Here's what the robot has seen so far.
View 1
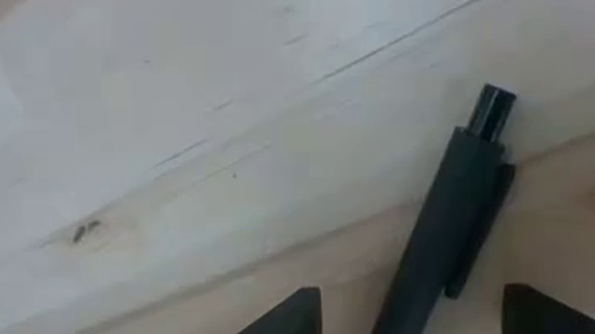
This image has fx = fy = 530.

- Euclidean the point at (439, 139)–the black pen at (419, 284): 29 millimetres
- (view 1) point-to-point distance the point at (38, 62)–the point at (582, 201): 122 millimetres
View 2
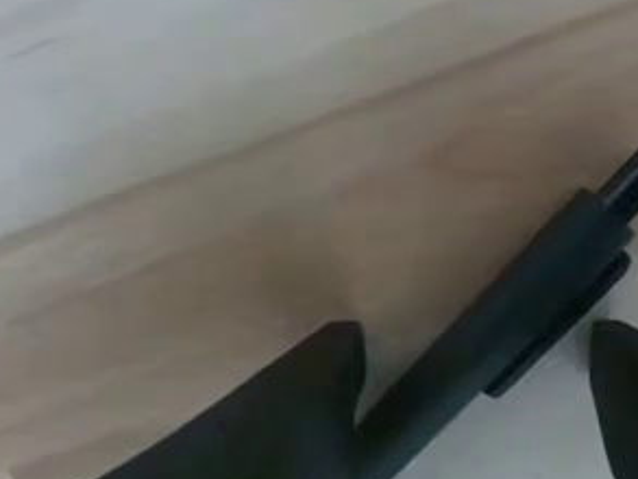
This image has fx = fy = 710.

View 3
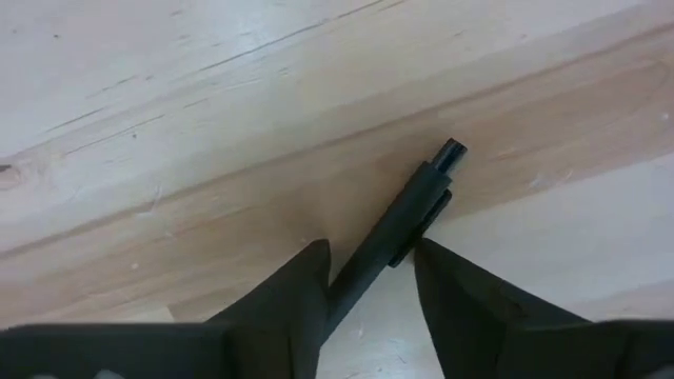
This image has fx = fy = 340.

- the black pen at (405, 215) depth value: 99 millimetres
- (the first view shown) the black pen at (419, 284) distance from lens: 102 millimetres
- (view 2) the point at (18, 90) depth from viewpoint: 98 millimetres
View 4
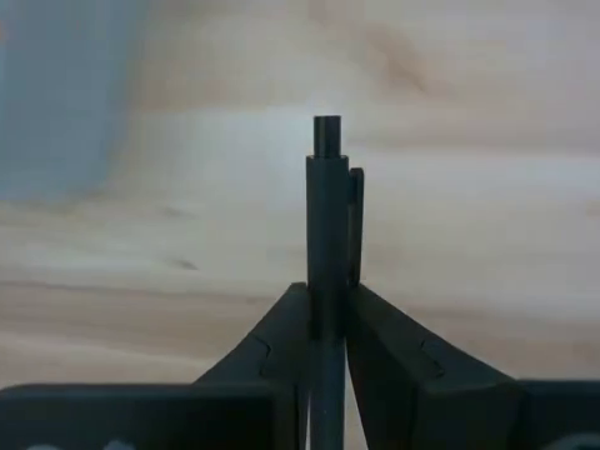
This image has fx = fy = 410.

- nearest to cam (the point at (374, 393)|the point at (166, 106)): The point at (374, 393)
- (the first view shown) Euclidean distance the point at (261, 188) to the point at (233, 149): 10 millimetres
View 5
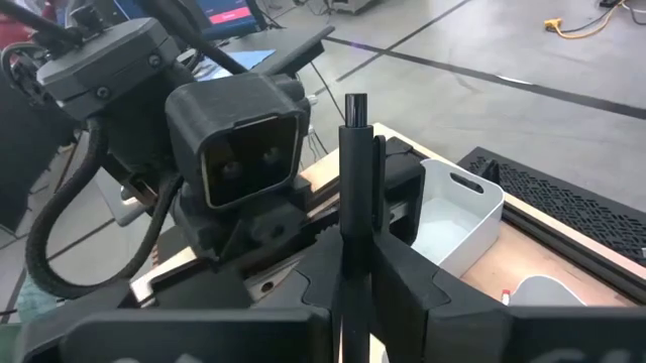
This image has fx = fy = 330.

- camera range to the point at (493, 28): 2788 millimetres
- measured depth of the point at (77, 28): 155 millimetres
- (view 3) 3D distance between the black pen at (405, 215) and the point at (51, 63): 105 millimetres
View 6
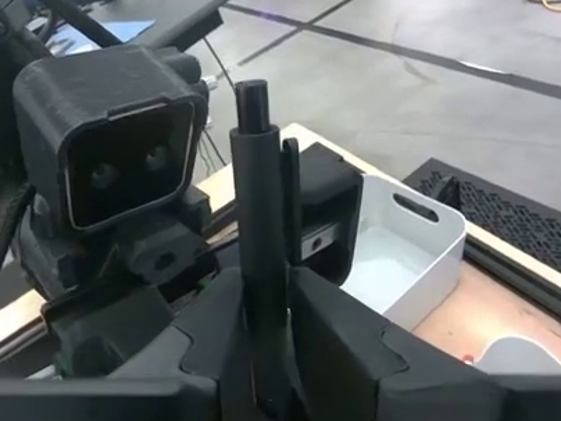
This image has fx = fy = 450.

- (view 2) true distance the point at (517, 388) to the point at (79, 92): 75 millimetres
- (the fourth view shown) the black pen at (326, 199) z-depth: 96 millimetres
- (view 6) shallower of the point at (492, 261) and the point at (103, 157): The point at (103, 157)
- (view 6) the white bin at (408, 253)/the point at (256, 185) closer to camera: The point at (256, 185)
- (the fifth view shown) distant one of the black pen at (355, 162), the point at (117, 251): The point at (117, 251)
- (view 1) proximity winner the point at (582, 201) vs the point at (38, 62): The point at (582, 201)
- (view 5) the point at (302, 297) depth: 62 millimetres
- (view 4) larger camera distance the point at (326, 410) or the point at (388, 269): The point at (388, 269)
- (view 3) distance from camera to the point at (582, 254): 107 millimetres
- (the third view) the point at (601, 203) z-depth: 102 millimetres
